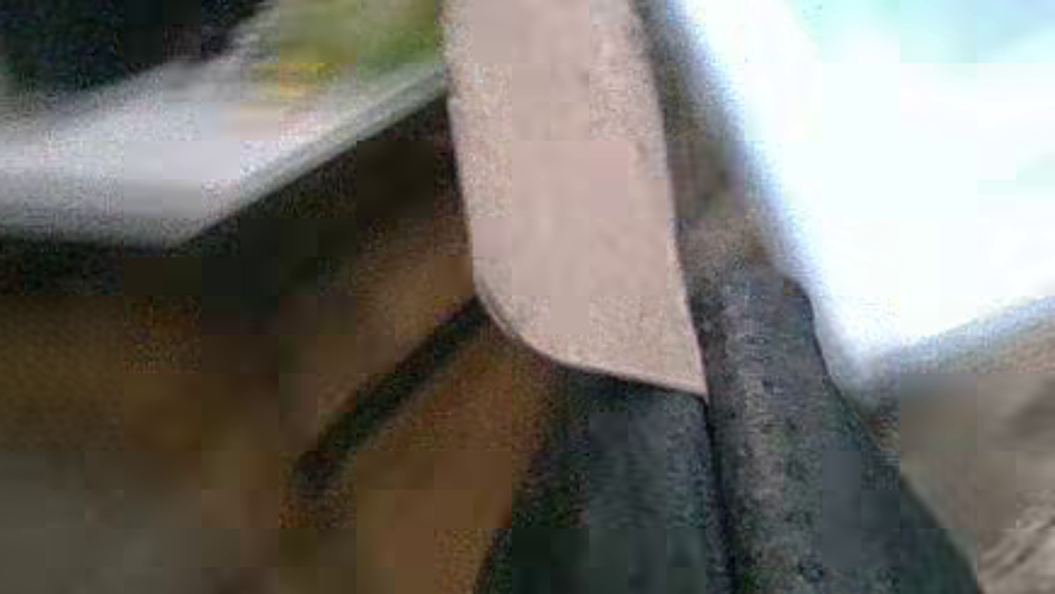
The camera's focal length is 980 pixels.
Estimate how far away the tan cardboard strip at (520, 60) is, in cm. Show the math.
Real span ≈ 2.0 cm
Edge pixels: (448, 72), (640, 42)
Span in pixels = sqrt((640 - 448)^2 + (72 - 42)^2) = 194 px
Depth = focal length * real span / span in pixels = 980 * 2.0 / 194 = 10.1 cm
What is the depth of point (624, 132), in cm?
9.2
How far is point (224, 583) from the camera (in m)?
0.881
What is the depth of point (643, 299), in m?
0.080
